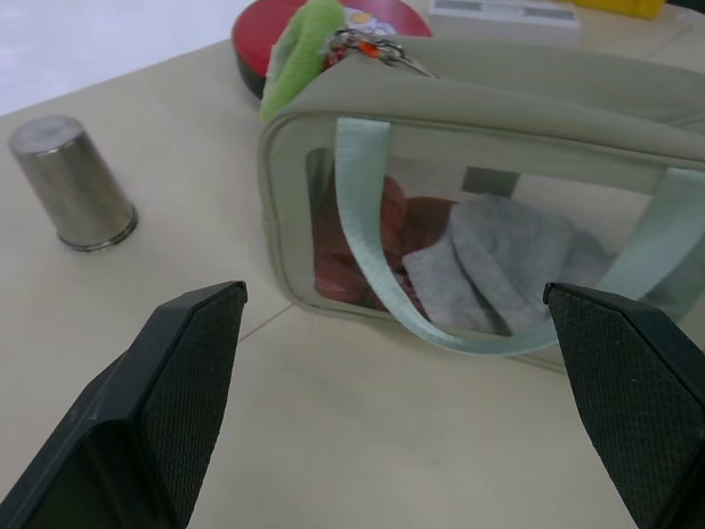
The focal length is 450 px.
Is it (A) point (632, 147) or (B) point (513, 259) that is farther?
(B) point (513, 259)

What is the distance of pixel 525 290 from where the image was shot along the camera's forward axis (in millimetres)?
266

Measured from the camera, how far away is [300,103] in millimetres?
214

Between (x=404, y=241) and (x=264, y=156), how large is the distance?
102 mm

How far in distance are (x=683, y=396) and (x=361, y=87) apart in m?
0.183

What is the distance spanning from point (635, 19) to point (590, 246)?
1.865 ft

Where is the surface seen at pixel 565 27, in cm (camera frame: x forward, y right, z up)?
(55.7, 26.4, 29.5)

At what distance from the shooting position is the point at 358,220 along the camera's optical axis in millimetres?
234

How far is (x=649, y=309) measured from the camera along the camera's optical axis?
0.075 m

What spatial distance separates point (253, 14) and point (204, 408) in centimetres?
48.3

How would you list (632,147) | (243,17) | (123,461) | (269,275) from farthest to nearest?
(243,17) → (269,275) → (632,147) → (123,461)

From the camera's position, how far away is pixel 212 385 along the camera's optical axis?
0.080 metres

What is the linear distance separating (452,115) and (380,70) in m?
0.044

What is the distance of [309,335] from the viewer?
29.9 centimetres

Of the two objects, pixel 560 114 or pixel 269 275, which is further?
pixel 269 275

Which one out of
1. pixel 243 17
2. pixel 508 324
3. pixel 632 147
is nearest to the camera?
pixel 632 147

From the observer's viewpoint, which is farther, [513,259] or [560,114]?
[513,259]

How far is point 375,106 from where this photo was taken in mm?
205

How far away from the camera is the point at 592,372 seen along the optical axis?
84 millimetres

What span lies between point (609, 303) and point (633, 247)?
0.160 metres

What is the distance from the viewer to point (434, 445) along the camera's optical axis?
0.249 metres

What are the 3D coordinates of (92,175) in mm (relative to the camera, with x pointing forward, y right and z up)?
(327, -188, 65)

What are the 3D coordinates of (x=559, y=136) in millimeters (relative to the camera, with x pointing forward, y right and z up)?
(188, 86, 54)
